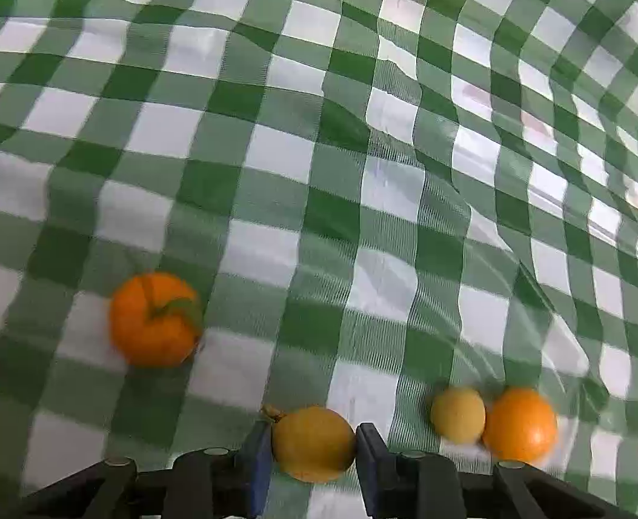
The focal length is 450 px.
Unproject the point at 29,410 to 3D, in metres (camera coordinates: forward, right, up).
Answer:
(0.151, -0.121, -0.058)

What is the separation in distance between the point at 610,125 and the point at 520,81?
0.113 m

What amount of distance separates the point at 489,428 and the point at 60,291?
0.207 meters

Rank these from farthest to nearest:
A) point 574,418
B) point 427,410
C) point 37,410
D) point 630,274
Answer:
point 630,274 → point 574,418 → point 427,410 → point 37,410

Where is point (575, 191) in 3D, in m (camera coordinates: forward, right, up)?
(0.293, 0.188, 0.056)

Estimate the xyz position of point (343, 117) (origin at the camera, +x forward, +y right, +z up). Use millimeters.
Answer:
(242, 14, 80)

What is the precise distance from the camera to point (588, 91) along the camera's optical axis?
0.339 meters

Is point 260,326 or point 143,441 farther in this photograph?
point 260,326

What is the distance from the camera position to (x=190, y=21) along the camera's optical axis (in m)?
0.242

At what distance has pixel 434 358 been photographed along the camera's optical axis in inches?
8.26

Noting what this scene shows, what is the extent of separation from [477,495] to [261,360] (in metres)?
0.121

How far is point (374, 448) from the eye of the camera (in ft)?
0.368

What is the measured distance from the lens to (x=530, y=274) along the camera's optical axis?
24.4 cm

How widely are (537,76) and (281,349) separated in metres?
0.311

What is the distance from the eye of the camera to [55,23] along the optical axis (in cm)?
22.0

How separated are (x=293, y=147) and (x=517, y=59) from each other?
0.231m

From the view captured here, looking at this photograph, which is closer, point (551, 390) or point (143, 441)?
point (143, 441)

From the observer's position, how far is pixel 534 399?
0.624ft

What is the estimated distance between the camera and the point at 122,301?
0.163 metres

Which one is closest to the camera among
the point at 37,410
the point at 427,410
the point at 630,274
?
the point at 37,410

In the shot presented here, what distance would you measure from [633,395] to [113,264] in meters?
0.325

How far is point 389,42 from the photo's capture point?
281 mm

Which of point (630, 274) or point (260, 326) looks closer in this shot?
point (260, 326)
